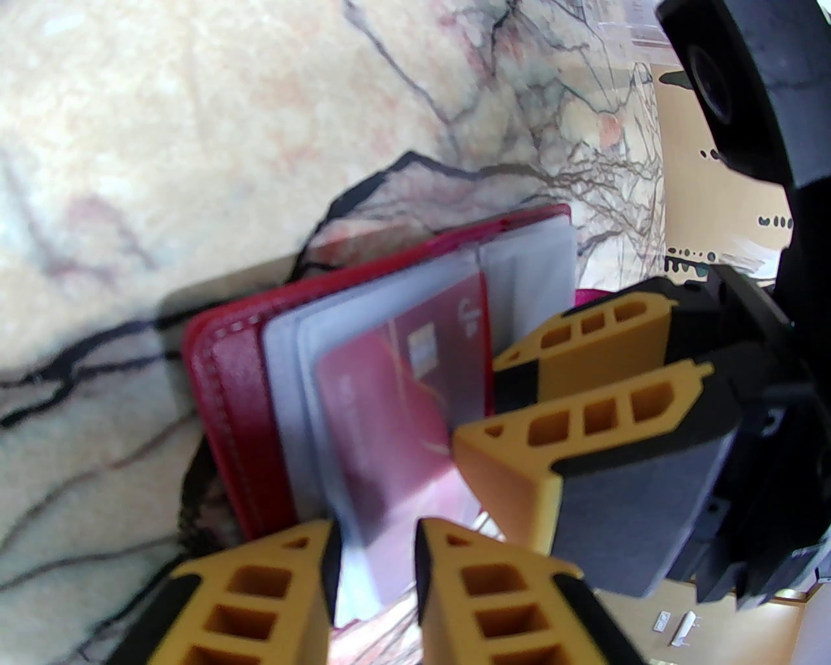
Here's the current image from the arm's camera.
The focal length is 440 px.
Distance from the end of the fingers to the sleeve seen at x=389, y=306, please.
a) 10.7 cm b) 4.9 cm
b)

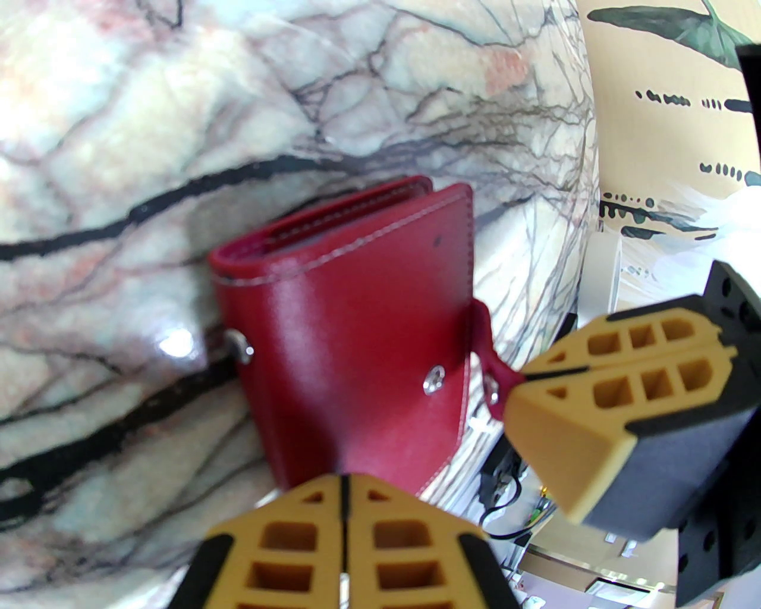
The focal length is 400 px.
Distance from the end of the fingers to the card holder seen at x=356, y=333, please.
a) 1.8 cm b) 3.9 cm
b)

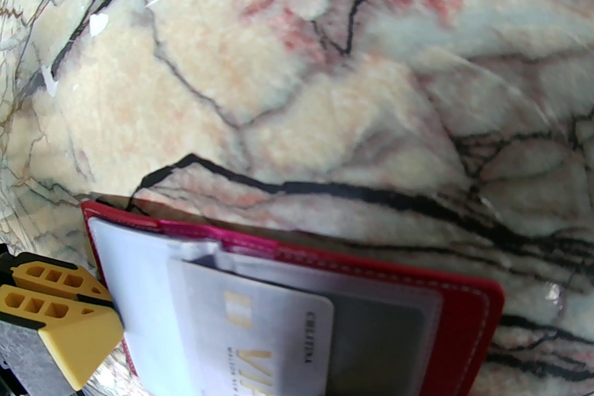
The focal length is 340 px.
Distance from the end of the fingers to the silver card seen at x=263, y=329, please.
2.0 cm

